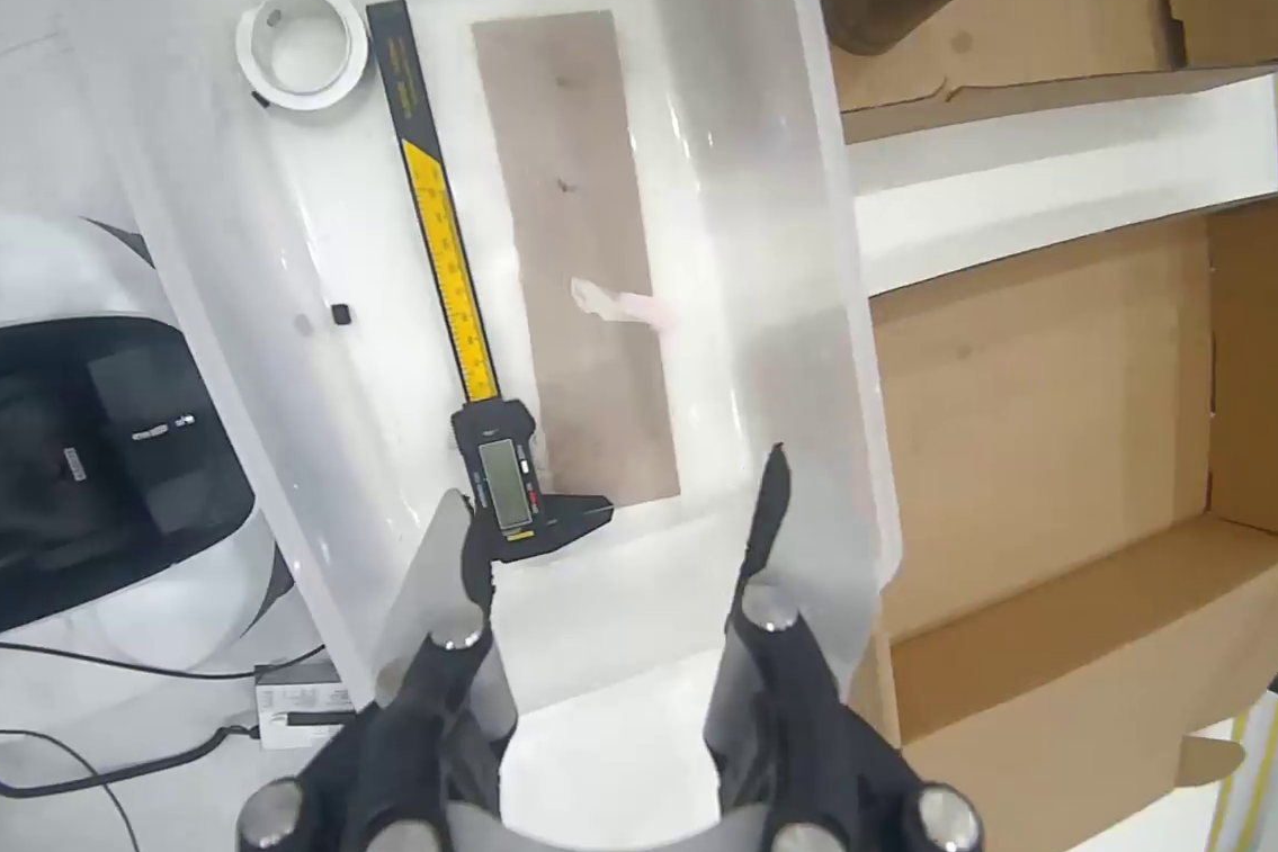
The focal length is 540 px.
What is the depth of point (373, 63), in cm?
20.5
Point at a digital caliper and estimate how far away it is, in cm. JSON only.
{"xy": [449, 256], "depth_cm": 22.3}
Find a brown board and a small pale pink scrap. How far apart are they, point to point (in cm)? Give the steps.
Brown board: at (575, 247), depth ≈ 23.8 cm
Small pale pink scrap: at (619, 304), depth ≈ 24.8 cm
Difference in the image plane ≈ 3.0 cm
Depth difference = 24.8 − 23.8 = 1.0 cm
Distance = √(difference in the image plane² + depth difference²) = √(3.0² + 1.0²) = 3.2 cm
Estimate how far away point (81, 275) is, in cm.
53.3
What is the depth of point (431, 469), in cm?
25.1
